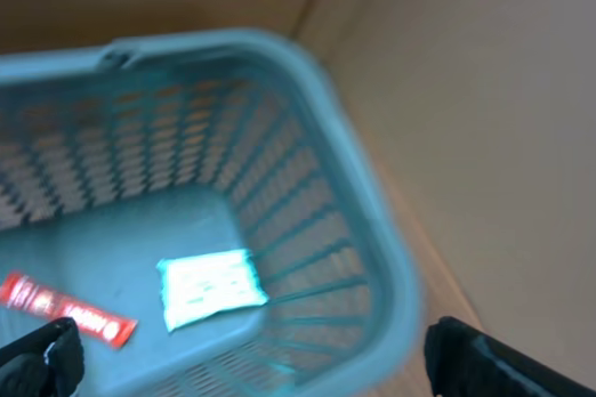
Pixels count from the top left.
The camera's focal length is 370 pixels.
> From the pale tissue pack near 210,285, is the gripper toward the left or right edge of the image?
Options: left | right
right
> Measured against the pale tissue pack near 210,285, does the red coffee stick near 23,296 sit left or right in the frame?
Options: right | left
left
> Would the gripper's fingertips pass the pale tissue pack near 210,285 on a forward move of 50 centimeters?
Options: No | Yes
Yes
